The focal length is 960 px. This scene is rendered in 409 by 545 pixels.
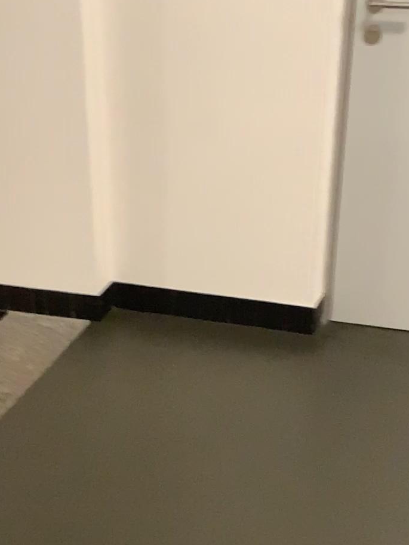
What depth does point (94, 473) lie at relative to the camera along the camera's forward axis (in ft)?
7.83

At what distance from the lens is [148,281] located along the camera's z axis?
129 inches

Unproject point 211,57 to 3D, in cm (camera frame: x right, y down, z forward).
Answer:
(2, -64, 291)

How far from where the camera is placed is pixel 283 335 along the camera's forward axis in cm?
312

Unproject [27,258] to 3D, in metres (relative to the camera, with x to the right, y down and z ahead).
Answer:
(-0.59, -0.05, 3.23)

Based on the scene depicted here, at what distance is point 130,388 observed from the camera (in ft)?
9.16

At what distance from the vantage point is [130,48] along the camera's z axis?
2.98 metres

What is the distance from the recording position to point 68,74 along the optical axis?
9.64ft

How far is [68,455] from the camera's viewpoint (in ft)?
8.08

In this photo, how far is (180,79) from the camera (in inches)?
117

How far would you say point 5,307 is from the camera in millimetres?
3338

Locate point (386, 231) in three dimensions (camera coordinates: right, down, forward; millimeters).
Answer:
(580, -128, 3073)
